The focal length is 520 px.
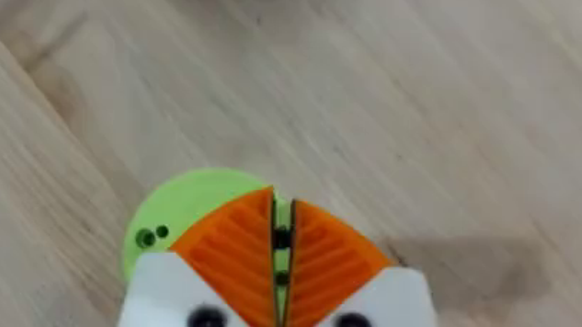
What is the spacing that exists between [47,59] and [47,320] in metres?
0.141

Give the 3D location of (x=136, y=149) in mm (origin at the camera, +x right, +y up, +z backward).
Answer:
(-83, 8, -277)

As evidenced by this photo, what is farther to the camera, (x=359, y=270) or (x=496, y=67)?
(x=496, y=67)

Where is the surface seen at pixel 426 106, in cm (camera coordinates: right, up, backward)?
(7.3, 3.1, -28.8)

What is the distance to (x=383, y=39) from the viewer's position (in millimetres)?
295

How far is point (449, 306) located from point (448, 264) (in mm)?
21

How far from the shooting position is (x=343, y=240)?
170mm

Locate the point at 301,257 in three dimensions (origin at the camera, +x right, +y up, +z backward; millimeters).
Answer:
(3, -30, -164)

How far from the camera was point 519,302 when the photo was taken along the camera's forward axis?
0.268 metres

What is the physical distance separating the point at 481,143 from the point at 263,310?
0.185 meters

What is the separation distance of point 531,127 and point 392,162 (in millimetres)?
77

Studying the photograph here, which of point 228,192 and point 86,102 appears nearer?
point 228,192

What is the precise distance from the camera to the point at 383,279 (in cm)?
15.5

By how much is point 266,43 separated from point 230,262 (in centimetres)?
16.2

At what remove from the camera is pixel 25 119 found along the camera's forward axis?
0.278 m

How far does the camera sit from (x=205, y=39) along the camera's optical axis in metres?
0.292

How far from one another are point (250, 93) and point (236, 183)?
58 millimetres

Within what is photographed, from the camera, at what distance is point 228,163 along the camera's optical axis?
277 mm

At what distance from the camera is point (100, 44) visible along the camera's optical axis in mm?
289

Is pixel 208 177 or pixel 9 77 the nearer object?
pixel 208 177

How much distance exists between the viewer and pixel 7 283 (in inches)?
10.24

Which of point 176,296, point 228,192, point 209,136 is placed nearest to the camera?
point 176,296

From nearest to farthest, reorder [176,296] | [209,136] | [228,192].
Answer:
1. [176,296]
2. [228,192]
3. [209,136]
